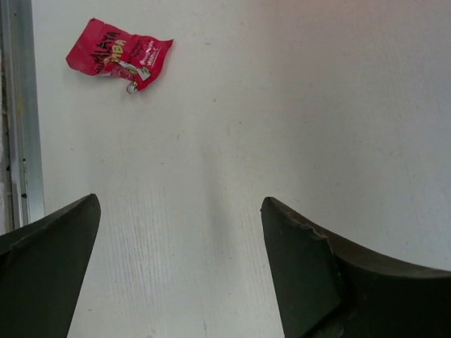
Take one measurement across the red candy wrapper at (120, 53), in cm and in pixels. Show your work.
Real size ≈ 10.0 cm
Opposite edges: (79, 37), (161, 70)
Apparent size = √((161 - 79)² + (70 - 37)²) = 88 px
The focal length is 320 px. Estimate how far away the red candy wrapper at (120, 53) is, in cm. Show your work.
Depth = focal length · real size / apparent size = 320 · 10.0 / 88 = 36.4 cm
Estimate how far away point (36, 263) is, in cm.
9.1
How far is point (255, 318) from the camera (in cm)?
31.0
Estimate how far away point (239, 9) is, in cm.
35.9
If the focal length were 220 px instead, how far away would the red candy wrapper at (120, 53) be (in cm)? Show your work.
Depth = focal length · real size / apparent size = 220 · 10.0 / 88 = 25.0 cm
